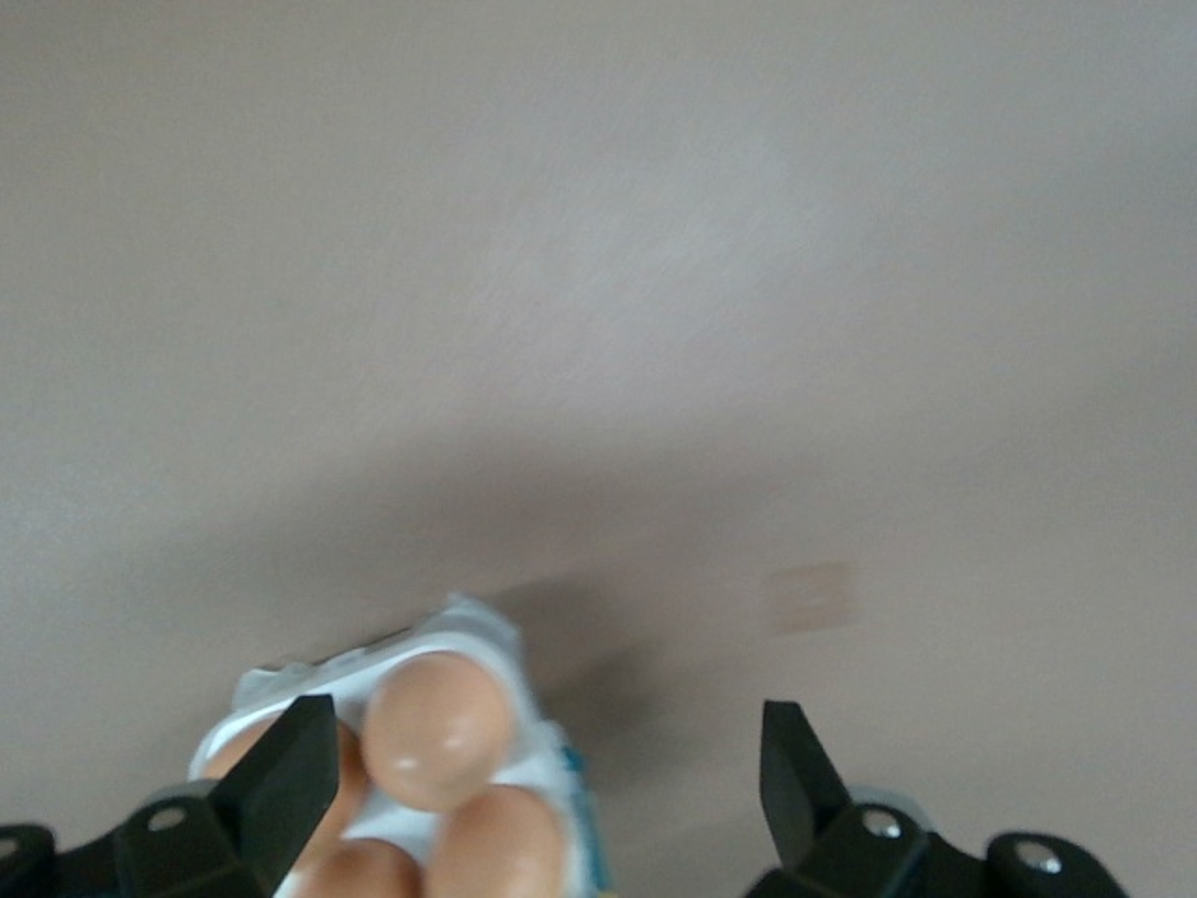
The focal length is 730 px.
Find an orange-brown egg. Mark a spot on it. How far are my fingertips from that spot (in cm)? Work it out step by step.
Where the fingertips would meet: at (555, 715), depth ≈ 16.4 cm
Orange-brown egg: at (438, 728), depth ≈ 19.1 cm
Ahead = object depth - fingertip depth = 19.1 - 16.4 = 2.7 cm
Right of the fingertips ≈ -3.3 cm
Down from the fingertips ≈ 1.4 cm
Straight-line distance = √(ahead² + right² + down²) = √(2.7² + (-3.3)² + 1.4²) = 4.5 cm
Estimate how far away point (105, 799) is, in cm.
24.7
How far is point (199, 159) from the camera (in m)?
0.23
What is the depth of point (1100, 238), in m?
0.24
